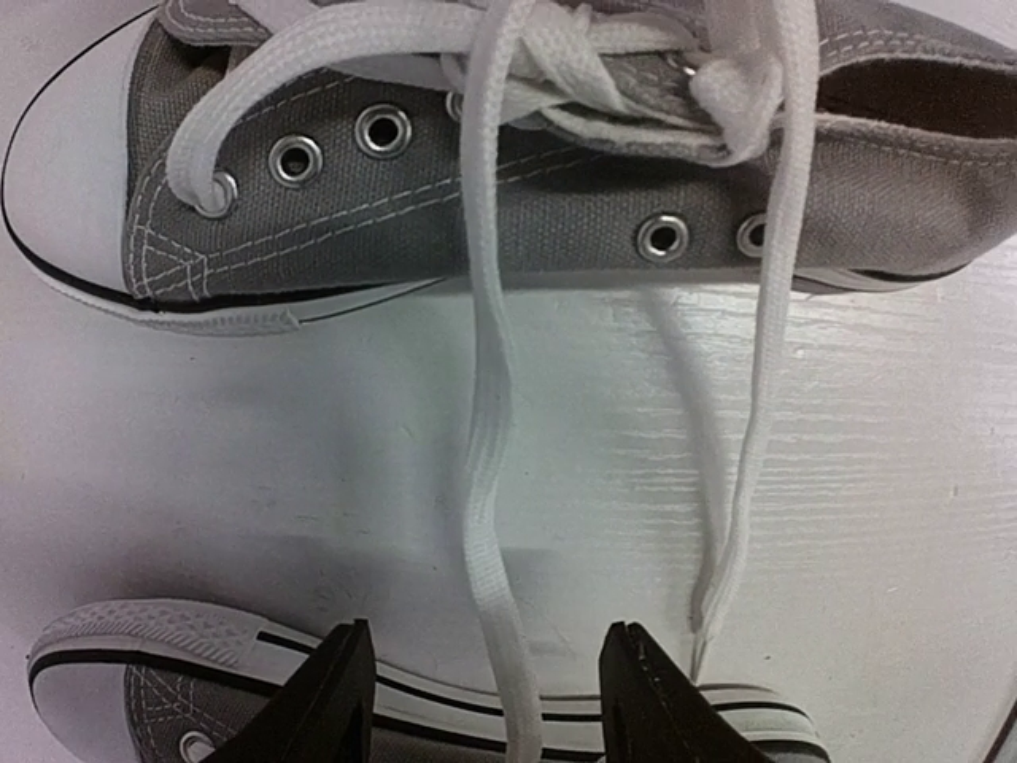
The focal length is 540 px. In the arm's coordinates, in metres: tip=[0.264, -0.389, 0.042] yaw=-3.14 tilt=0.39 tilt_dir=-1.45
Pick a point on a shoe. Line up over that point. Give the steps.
Shoe: at (139, 682)
Spot straight below the gripper: (504, 564)
Gap right in the picture ≈ -0.093 m
Gap up in the picture ≈ -0.029 m
Picture right, in the arm's axes = (cos(yaw), sin(yaw)) = (cos(-3.14), sin(-3.14)) = (-1.000, -0.002)
Picture up, in the arm's axes = (-sin(yaw), cos(yaw)) = (0.002, -1.000)
Move = gap right × picture right + gap up × picture up = -0.093 × (-1.000, -0.002) + (-0.029) × (0.002, -1.000) = (0.093, 0.029) m
Goal = tip + move = (0.264, -0.389) + (0.093, 0.029) = (0.357, -0.360) m
Length of the move = √(0.093² + 0.029²) = 0.097 m
Already lined up (within 0.02 m)? 0.097 ≥ 0.02, so no
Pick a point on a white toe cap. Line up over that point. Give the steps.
White toe cap: at (65, 174)
Spot straight below the gripper: (504, 564)
Gap right in the picture ≈ -0.092 m
Gap up in the picture ≈ 0.095 m
Picture right, in the arm's axes = (cos(yaw), sin(yaw)) = (cos(-3.14), sin(-3.14)) = (-1.000, -0.002)
Picture up, in the arm's axes = (-sin(yaw), cos(yaw)) = (0.002, -1.000)
Move = gap right × picture right + gap up × picture up = -0.092 × (-1.000, -0.002) + 0.095 × (0.002, -1.000) = (0.092, -0.095) m
Goal = tip + move = (0.264, -0.389) + (0.092, -0.095) = (0.356, -0.484) m
Length of the move = √(0.092² + (-0.095)²) = 0.132 m
Already lined up (within 0.02 m)? 0.132 ≥ 0.02, so no
